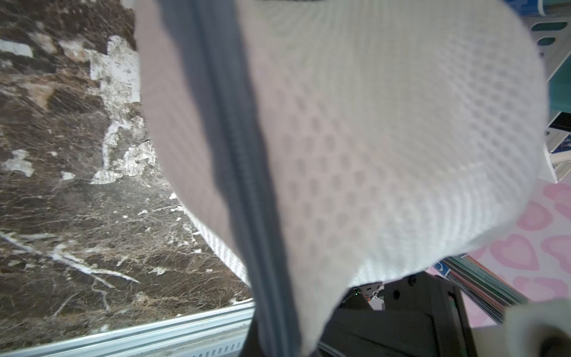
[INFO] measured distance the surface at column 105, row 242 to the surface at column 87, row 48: 15 centimetres
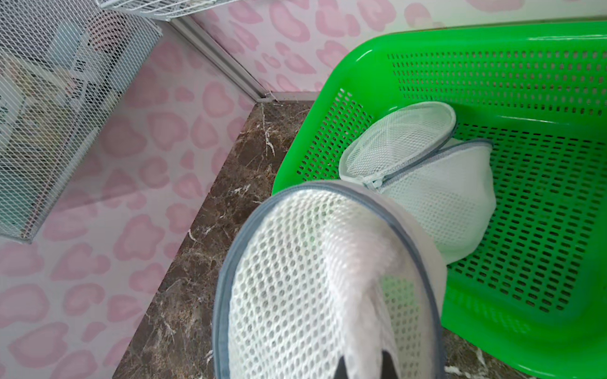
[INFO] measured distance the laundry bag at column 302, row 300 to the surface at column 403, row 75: 37 centimetres
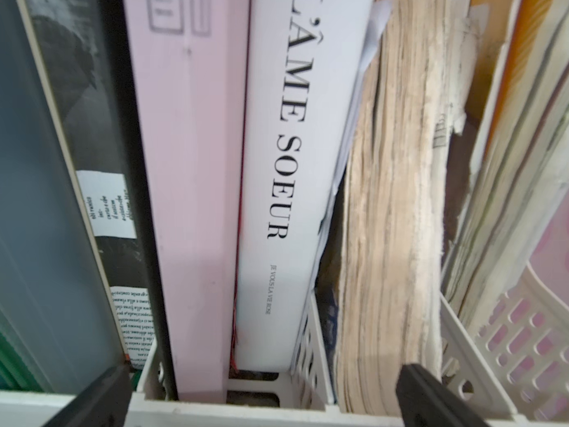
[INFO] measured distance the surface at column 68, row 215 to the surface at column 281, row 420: 13 centimetres
